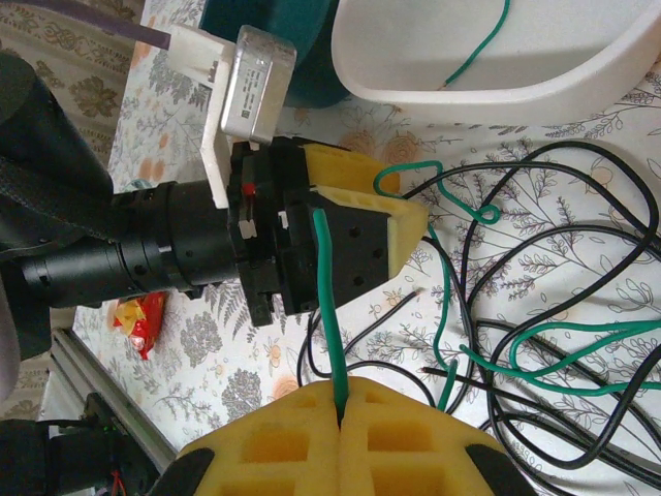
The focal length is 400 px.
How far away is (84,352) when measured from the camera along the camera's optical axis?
0.61 meters

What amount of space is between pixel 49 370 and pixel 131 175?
40.4 centimetres

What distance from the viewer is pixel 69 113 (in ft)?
2.14

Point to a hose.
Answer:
[134,31]

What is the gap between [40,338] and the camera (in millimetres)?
197

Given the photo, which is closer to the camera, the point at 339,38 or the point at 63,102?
the point at 339,38

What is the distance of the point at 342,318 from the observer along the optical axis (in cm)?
28.7

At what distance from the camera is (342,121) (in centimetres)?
31.2

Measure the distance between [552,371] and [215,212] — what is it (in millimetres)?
182

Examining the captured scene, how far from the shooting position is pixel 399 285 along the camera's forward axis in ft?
0.85

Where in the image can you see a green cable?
(558, 357)

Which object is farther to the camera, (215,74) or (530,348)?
(530,348)

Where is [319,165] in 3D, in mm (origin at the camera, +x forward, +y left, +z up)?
(238, 8, 48)

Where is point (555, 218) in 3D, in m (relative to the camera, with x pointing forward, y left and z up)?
(0.206, -0.114, 0.015)

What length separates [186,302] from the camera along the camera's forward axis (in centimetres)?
42.7

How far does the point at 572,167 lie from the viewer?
0.661 ft

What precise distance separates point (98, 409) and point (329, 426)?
0.57 metres

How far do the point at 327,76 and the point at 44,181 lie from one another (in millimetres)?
189

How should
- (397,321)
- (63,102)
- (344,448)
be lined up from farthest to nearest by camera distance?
(63,102) → (397,321) → (344,448)
